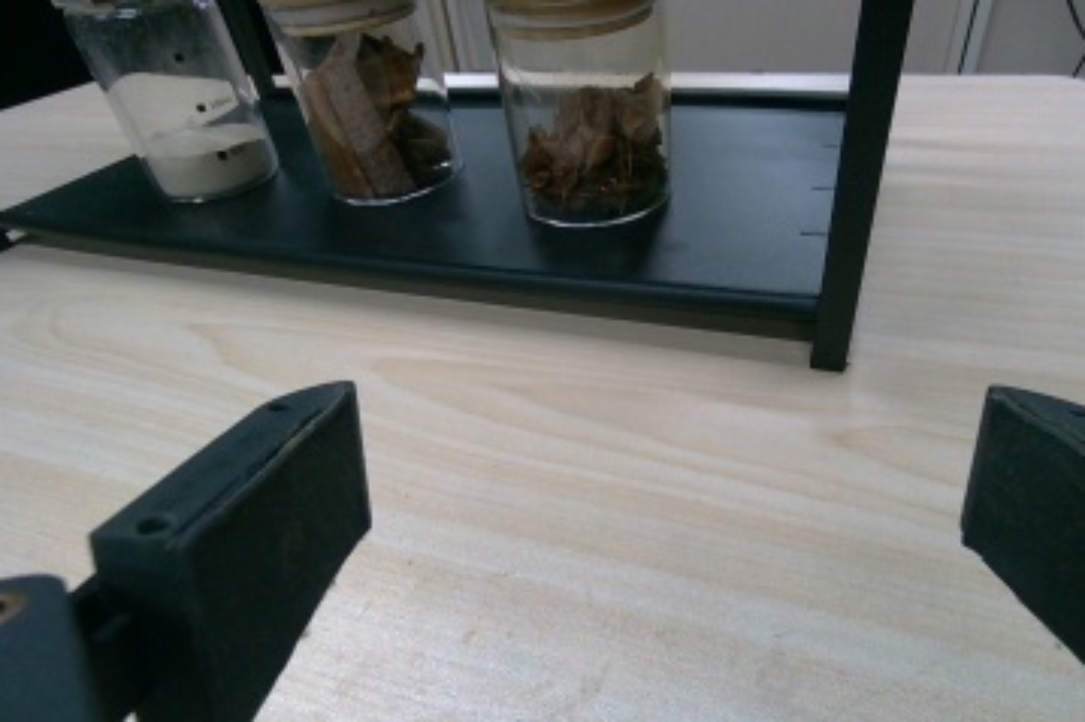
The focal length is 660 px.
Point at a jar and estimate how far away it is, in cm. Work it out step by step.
Location: (188, 92)
Opposite edges: (114, 114), (235, 51)
Span in pixels = sqrt((235 - 114)**2 + (114 - 51)**2) = 136 px
Actual span ~ 5.9 cm
Depth = focal length * actual span / span in pixels = 660 * 5.9 / 136 = 28.6 cm
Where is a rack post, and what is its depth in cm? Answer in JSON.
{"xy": [862, 182], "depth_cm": 15.9}
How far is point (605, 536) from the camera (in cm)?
15.6
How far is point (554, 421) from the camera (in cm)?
18.9
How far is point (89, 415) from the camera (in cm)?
20.9
